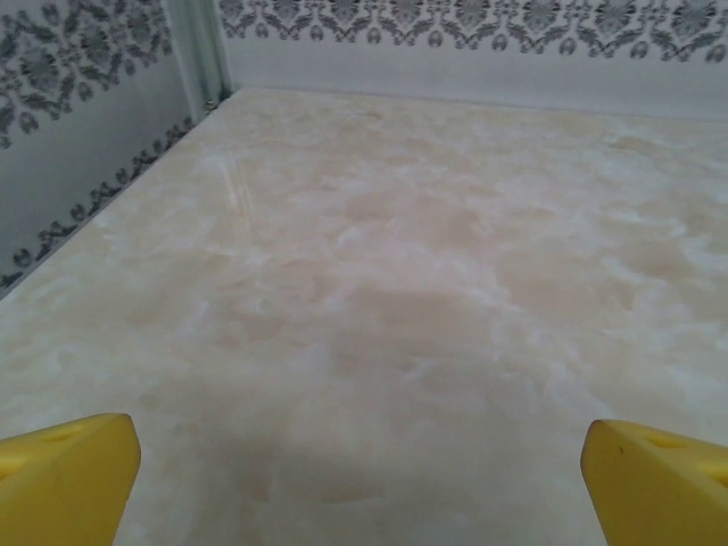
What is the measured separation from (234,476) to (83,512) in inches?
3.89

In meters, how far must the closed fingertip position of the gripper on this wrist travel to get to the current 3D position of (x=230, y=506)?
0.097

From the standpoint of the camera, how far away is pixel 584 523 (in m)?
0.154

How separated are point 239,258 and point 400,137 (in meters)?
0.183

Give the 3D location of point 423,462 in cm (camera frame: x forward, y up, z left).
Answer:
(17.2, -7.2, -2.6)

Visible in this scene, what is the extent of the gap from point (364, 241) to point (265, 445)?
0.443 feet

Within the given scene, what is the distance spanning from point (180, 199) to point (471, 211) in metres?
0.199

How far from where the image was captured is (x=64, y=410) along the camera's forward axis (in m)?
0.193

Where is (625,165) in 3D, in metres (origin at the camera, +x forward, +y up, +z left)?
(0.328, 0.082, -0.199)

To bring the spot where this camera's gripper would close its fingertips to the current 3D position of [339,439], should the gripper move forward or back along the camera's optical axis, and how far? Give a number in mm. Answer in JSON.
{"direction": "forward", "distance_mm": 86}

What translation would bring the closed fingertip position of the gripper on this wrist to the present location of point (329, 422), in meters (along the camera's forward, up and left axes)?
(0.092, -0.026, 0.012)

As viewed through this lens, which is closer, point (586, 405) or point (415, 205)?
point (586, 405)

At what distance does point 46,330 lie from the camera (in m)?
0.226

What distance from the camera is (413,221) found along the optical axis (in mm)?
285

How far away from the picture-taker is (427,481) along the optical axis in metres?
0.167

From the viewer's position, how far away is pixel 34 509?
0.219 ft

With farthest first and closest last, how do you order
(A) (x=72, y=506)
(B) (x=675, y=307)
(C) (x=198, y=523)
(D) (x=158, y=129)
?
1. (D) (x=158, y=129)
2. (B) (x=675, y=307)
3. (C) (x=198, y=523)
4. (A) (x=72, y=506)

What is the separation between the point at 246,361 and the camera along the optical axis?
0.210m

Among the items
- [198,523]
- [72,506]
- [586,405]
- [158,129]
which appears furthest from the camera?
[158,129]

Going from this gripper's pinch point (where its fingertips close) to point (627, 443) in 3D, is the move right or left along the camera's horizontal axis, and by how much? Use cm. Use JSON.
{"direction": "right", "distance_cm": 4.8}

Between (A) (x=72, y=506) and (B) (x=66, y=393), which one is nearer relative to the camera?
(A) (x=72, y=506)

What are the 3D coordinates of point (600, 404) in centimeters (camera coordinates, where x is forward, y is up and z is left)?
(18.8, -5.4, -10.3)

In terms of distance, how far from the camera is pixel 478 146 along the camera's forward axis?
35.5 cm

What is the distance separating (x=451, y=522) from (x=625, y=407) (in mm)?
91

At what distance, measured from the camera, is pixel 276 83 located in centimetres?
49.0

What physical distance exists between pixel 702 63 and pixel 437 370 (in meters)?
0.392

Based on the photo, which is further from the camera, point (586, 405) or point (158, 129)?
point (158, 129)
